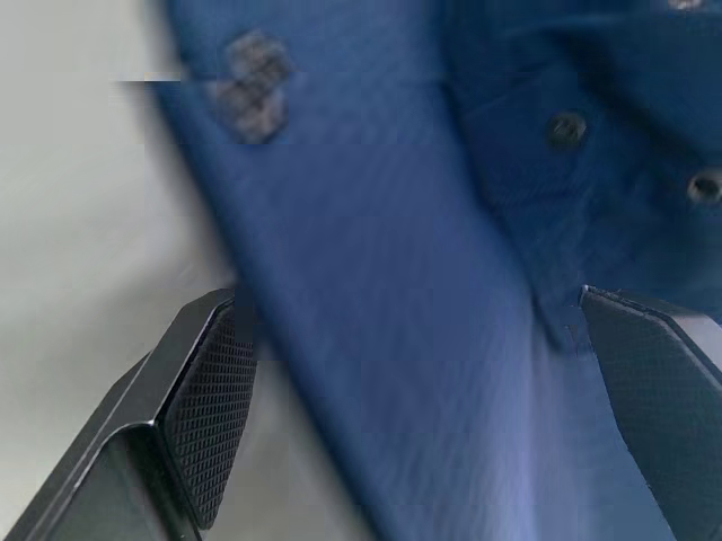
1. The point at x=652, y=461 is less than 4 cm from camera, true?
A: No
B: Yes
A
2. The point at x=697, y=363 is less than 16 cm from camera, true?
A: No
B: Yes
B
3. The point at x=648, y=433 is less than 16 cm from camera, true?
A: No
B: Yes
B
